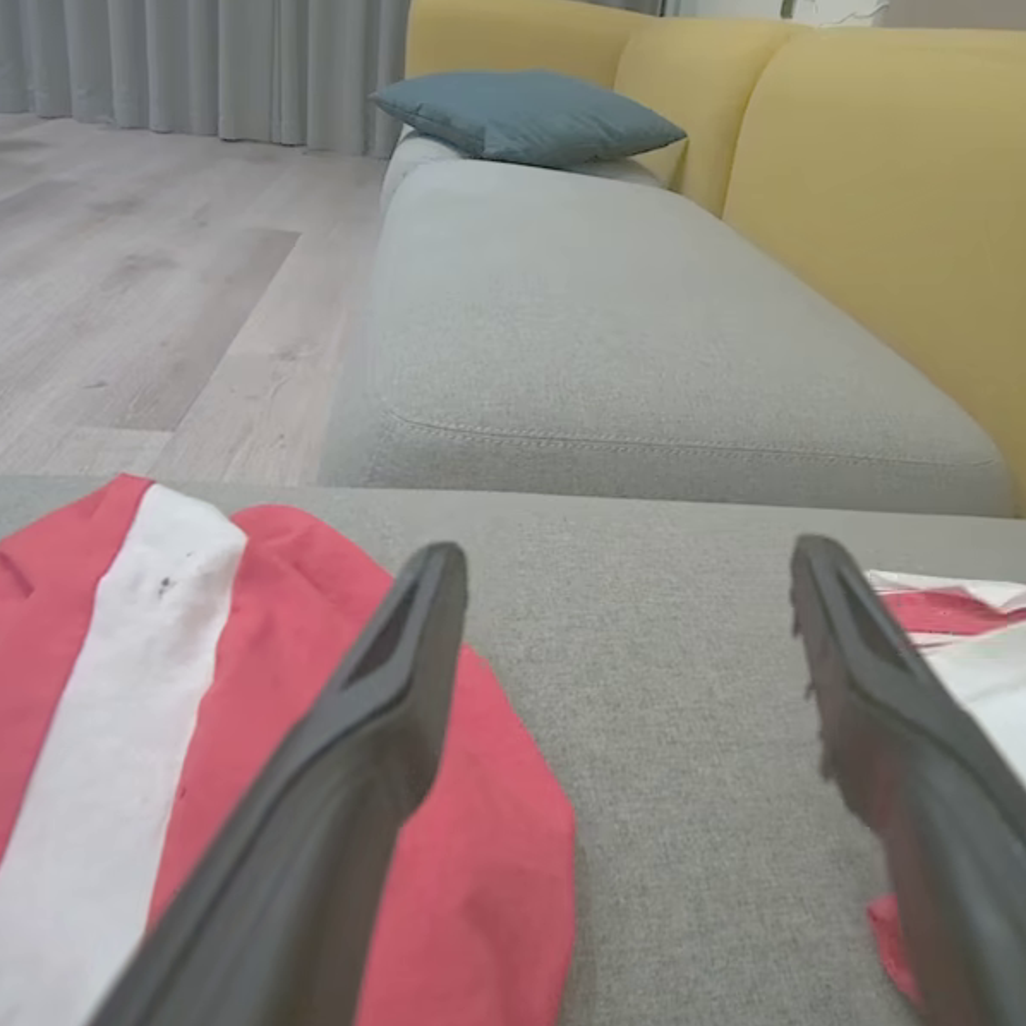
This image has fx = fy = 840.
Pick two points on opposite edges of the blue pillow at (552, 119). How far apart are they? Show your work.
True span ≈ 54.1 cm
Edges: (398, 119), (664, 119)
Span in pixels = 664 - 398 = 266 px
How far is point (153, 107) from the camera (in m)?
3.19
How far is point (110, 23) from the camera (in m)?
3.03
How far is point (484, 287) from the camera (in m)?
0.78
